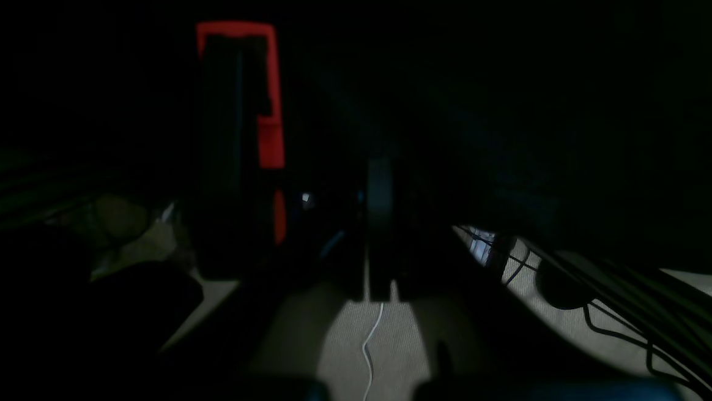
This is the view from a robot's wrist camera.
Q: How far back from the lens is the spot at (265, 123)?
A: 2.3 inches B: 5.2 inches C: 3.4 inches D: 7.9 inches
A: B
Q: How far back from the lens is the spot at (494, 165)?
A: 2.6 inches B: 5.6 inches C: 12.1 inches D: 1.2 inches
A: B
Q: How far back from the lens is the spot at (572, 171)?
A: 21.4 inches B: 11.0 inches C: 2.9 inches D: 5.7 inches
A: D
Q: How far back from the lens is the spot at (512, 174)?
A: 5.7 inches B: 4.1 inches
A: A
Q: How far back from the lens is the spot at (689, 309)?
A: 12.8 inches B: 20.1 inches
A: A
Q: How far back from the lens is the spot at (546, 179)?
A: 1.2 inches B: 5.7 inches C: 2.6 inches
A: B
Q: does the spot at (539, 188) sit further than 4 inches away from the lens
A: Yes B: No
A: A
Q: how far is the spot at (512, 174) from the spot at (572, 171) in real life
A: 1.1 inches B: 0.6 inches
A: A
